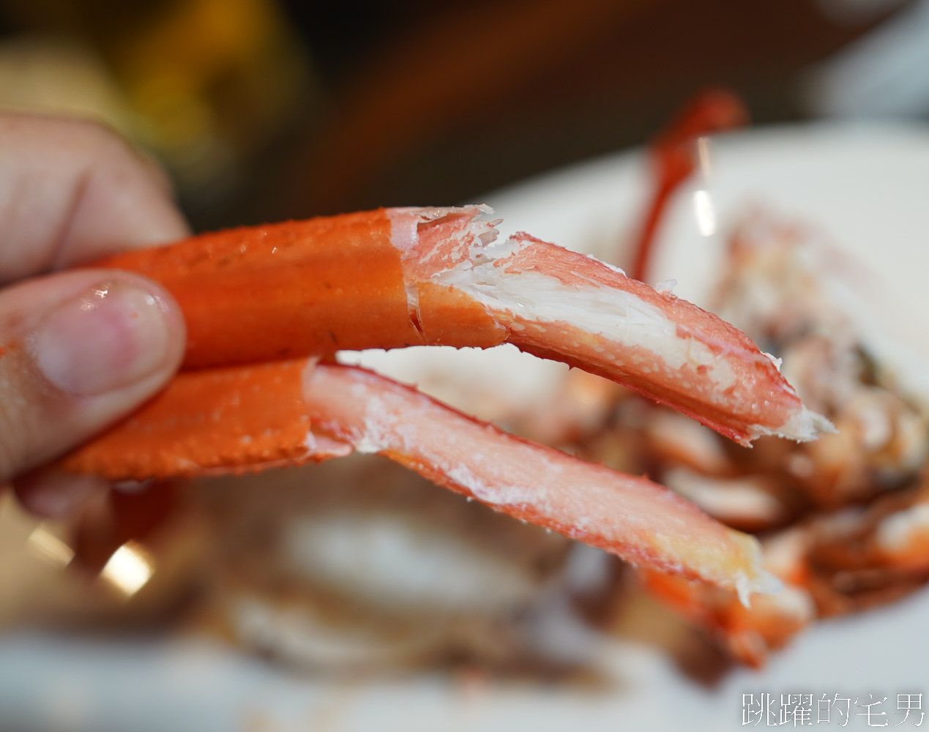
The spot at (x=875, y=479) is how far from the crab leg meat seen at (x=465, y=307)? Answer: Measured in 3D, the distance from the crab leg meat seen at (x=465, y=307) to the spot at (x=875, y=479) is 10 cm.
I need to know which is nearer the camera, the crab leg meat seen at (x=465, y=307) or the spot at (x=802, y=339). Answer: In the comparison between the crab leg meat seen at (x=465, y=307) and the spot at (x=802, y=339), the closer to the camera is the crab leg meat seen at (x=465, y=307).
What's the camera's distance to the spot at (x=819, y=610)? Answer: Relative to the camera, the spot at (x=819, y=610) sits at a depth of 17 cm.
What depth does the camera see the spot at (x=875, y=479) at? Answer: The spot at (x=875, y=479) sits 17 cm from the camera.
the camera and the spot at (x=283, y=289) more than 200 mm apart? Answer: No.
